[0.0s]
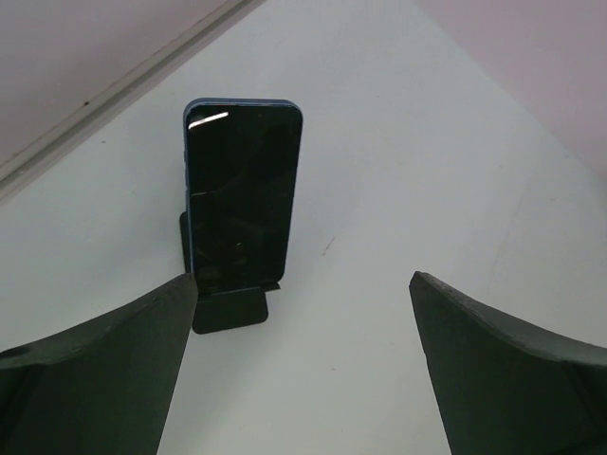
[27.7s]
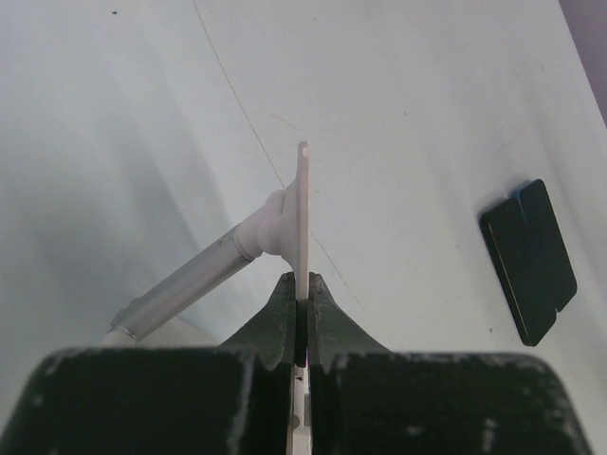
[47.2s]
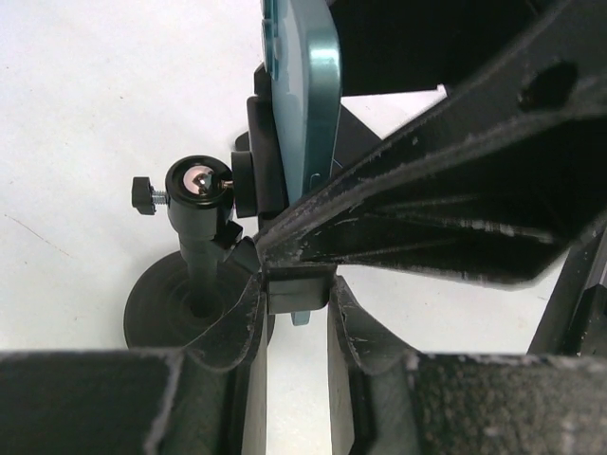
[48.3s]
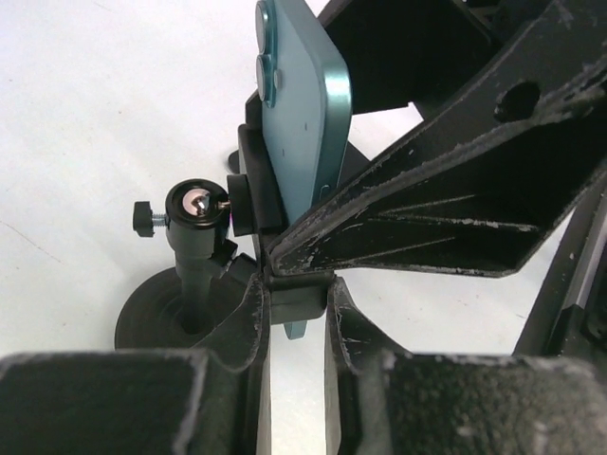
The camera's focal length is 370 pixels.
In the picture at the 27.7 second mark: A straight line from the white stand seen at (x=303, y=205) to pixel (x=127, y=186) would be 12cm long.
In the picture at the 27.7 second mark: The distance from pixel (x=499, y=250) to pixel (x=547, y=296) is 10cm.
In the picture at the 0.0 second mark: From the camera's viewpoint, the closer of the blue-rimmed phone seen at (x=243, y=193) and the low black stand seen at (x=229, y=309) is the blue-rimmed phone.
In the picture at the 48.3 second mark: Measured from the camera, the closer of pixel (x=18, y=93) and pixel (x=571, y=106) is pixel (x=571, y=106).
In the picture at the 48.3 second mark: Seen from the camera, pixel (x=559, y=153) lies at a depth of 9cm.
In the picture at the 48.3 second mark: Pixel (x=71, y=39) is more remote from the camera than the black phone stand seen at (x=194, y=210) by 25cm.
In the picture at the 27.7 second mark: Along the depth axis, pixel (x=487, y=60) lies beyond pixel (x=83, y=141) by 26cm.
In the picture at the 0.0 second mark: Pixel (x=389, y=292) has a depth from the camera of 41cm.
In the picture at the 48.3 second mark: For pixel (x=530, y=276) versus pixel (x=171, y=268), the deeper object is pixel (x=530, y=276).
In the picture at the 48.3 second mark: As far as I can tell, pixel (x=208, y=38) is 50cm from the camera.
